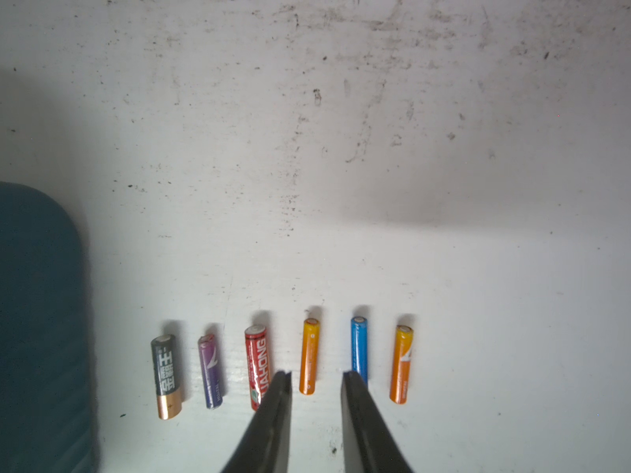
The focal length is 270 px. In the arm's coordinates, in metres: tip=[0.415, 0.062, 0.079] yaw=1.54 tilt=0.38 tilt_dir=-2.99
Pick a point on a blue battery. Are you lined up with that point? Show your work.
Blue battery: pixel (357, 322)
Going straight down, the gripper lands at: (319, 311)
Offset right in the image ≈ 0.024 m
Offset up in the image ≈ -0.003 m
Image right, in the arm's axes = (cos(yaw), sin(yaw)) = (cos(1.54), sin(1.54)) = (0.031, 1.000)
Image up, in the arm's axes = (-sin(yaw), cos(yaw)) = (-1.000, 0.031)
Move = offset right × image right + offset up × image up = 0.024 × (0.031, 1.000) + (-0.003) × (-1.000, 0.031) = (0.004, 0.024) m
Target = tip + move = (0.415, 0.062) + (0.004, 0.024) = (0.419, 0.086) m
Distance to move = √(0.004² + 0.024²) = 0.024 m
Lined up (within 0.02 m)? 0.024 ≥ 0.02, so no
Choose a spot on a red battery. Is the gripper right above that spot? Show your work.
Red battery: pixel (258, 358)
Going straight down, the gripper lands at: (319, 311)
Offset right in the image ≈ -0.035 m
Offset up in the image ≈ -0.024 m
Image right, in the arm's axes = (cos(yaw), sin(yaw)) = (cos(1.54), sin(1.54)) = (0.031, 1.000)
Image up, in the arm's axes = (-sin(yaw), cos(yaw)) = (-1.000, 0.031)
Move = offset right × image right + offset up × image up = -0.035 × (0.031, 1.000) + (-0.024) × (-1.000, 0.031) = (0.023, -0.036) m
Target = tip + move = (0.415, 0.062) + (0.023, -0.036) = (0.438, 0.026) m
Distance to move = √(0.023² + (-0.036)²) = 0.043 m
Lined up (within 0.02 m)? 0.043 ≥ 0.02, so no
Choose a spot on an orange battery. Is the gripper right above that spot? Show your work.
Orange battery: pixel (405, 334)
Going straight down, the gripper lands at: (319, 311)
Offset right in the image ≈ 0.051 m
Offset up in the image ≈ -0.008 m
Image right, in the arm's axes = (cos(yaw), sin(yaw)) = (cos(1.54), sin(1.54)) = (0.031, 1.000)
Image up, in the arm's axes = (-sin(yaw), cos(yaw)) = (-1.000, 0.031)
Move = offset right × image right + offset up × image up = 0.051 × (0.031, 1.000) + (-0.008) × (-1.000, 0.031) = (0.010, 0.051) m
Target = tip + move = (0.415, 0.062) + (0.010, 0.051) = (0.425, 0.113) m
Distance to move = √(0.010² + 0.051²) = 0.052 m
Lined up (within 0.02 m)? 0.052 ≥ 0.02, so no
